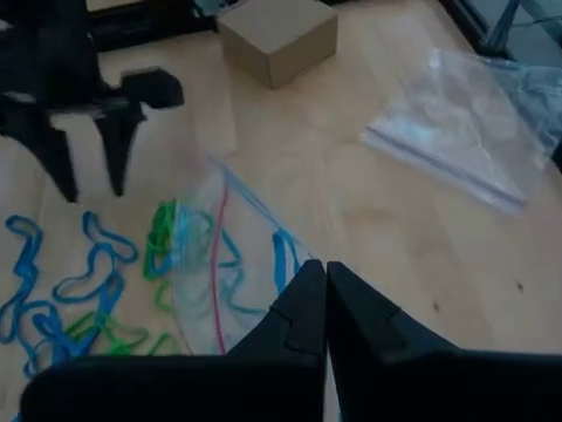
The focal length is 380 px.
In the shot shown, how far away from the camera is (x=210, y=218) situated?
1.212 feet

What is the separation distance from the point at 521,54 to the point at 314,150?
0.851ft

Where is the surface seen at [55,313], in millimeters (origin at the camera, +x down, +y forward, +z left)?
(90, 332, 198)

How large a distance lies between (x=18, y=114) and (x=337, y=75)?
330mm

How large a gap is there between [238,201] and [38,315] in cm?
20.4

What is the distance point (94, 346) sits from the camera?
1.034 ft

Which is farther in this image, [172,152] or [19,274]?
[172,152]

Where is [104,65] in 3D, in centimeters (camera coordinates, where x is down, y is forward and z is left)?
(-19.7, 51.4, 23.9)

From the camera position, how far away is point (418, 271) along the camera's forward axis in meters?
0.32

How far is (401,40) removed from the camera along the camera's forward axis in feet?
1.57

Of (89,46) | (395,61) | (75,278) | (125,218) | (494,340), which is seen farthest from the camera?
(395,61)

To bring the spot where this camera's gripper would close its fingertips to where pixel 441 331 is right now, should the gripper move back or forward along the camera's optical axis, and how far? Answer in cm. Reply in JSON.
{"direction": "forward", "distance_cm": 18.5}

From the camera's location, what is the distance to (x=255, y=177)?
0.39 meters

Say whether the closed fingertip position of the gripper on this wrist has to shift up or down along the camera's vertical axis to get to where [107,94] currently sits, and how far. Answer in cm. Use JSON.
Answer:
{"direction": "up", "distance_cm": 11.9}

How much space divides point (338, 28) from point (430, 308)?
38.0 cm

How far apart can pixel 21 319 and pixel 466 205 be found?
16.28 inches

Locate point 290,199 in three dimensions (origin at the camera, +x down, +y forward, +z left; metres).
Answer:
(-0.011, 0.372, -0.010)

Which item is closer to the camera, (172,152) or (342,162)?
(342,162)

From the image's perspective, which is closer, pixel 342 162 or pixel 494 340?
pixel 494 340

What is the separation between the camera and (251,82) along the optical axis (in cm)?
46.5

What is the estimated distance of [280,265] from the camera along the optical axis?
0.34 meters

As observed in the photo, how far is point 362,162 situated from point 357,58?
0.16 m

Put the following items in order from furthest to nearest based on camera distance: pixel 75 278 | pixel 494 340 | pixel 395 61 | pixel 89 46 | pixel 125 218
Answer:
pixel 395 61
pixel 125 218
pixel 75 278
pixel 89 46
pixel 494 340

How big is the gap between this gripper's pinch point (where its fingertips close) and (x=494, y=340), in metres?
0.25

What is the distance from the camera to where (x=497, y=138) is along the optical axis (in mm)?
376

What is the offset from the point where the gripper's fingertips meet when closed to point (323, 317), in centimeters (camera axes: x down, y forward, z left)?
(0.2, -3.5, 0.3)

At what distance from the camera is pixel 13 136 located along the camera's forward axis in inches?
12.51
